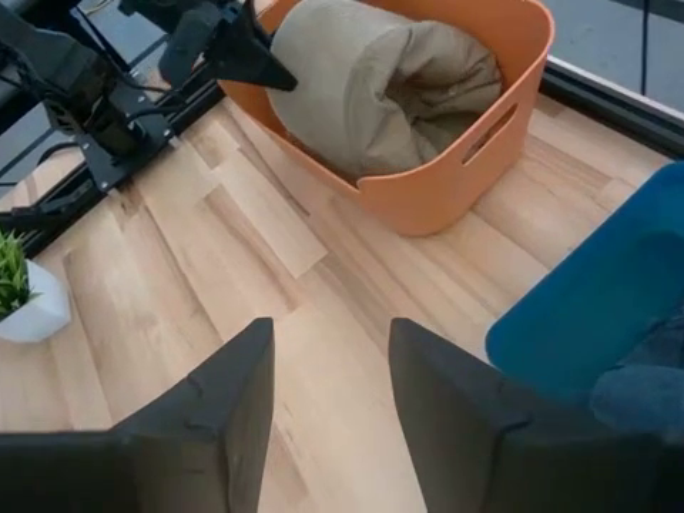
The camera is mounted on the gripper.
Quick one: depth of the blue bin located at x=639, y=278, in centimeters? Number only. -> 35.4
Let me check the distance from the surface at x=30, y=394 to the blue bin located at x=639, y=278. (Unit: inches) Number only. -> 23.5
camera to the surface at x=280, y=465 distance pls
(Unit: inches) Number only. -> 14.5
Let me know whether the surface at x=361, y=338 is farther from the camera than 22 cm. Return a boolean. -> True
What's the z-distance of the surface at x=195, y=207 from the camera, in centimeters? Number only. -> 54.1
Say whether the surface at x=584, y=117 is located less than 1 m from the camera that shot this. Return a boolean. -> True
